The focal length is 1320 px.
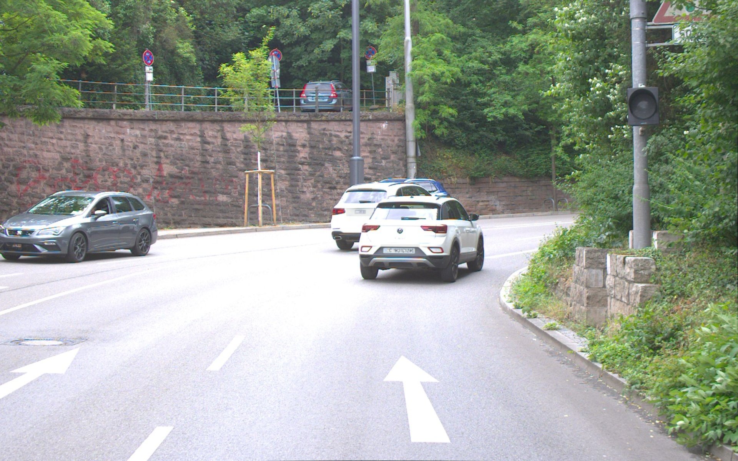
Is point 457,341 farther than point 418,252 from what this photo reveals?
No

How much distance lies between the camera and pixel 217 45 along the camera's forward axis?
6134cm

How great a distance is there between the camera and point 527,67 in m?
55.1

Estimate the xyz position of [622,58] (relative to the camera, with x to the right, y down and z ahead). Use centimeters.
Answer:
(407, -265, 2095)

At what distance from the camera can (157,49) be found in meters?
51.8

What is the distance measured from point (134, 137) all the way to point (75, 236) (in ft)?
47.8

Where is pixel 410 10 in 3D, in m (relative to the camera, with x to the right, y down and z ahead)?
(2.05, -9.90, 60.94)

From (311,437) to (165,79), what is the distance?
44659 mm

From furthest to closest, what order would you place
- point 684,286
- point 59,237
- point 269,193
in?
point 269,193 → point 59,237 → point 684,286

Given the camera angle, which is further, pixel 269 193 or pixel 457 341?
pixel 269 193

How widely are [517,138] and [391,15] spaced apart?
1241cm

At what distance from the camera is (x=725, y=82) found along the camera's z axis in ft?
37.4

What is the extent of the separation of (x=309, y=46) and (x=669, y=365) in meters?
53.6

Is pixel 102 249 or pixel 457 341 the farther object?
pixel 102 249

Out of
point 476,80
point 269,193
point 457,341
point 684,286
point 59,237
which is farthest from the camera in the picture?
point 476,80

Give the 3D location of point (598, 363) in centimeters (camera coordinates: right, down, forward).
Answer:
(219, 129, 1241)

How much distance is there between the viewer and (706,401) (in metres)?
8.42

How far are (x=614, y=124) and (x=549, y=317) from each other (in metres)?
4.69

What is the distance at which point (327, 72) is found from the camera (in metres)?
63.0

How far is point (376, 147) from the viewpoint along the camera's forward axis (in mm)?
49444

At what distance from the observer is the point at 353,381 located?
11747mm

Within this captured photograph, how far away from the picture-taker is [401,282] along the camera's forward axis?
78.9 ft

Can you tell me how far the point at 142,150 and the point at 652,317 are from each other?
3169 cm
